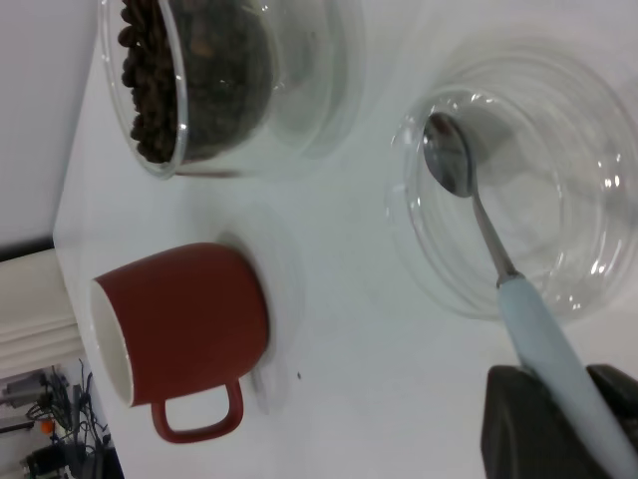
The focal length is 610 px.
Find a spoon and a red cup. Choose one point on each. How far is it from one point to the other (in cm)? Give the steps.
Spoon: at (541, 344), depth ≈ 12.0 cm
Red cup: at (180, 314), depth ≈ 34.2 cm
Gap across the image ≈ 12.1 cm
Depth gap = 34.2 - 12.0 = 22.2 cm
Distance = sqrt(gap across the image^2 + depth gap^2) = sqrt(12.1^2 + 22.2^2) = 25.3 cm
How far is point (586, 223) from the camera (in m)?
0.180
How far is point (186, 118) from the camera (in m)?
0.215
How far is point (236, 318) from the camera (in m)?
0.358
